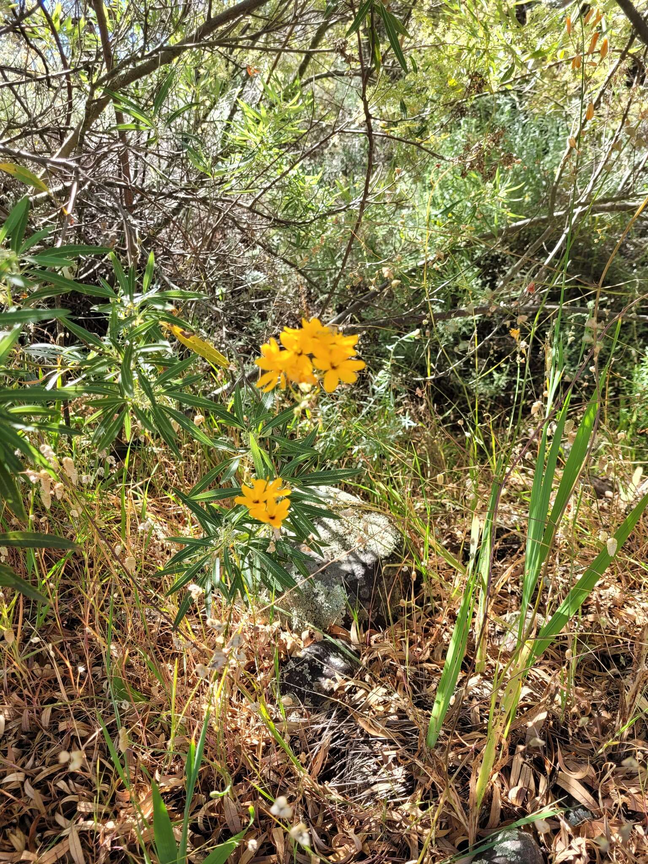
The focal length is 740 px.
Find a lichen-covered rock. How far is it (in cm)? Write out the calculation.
Pixel: (347, 564)
Edge pixels: (325, 628), (366, 506)
Apparent span = sqrt((366 - 325)**2 + (628 - 506)**2) = 129 px
Actual span ~ 18.7 cm
Depth = focal length * actual span / apparent span = 740 * 18.7 / 129 = 107.3 cm
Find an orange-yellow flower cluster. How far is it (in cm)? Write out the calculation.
Pixel: (309, 357)
Edge pixels: (255, 362), (354, 353)
Apparent span = sqrt((354 - 255)**2 + (362 - 353)**2) = 99 px
Actual span ~ 8.1 cm
Depth = focal length * actual span / apparent span = 740 * 8.1 / 99 = 60.5 cm
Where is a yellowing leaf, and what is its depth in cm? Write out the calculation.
Pixel: (199, 346)
Edge pixels: (165, 324), (228, 365)
Apparent span = sqrt((228 - 165)**2 + (365 - 324)**2) = 75 px
Actual span ~ 8.5 cm
Depth = focal length * actual span / apparent span = 740 * 8.5 / 75 = 83.9 cm
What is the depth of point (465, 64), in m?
1.179
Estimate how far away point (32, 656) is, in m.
0.962
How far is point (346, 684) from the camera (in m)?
0.939
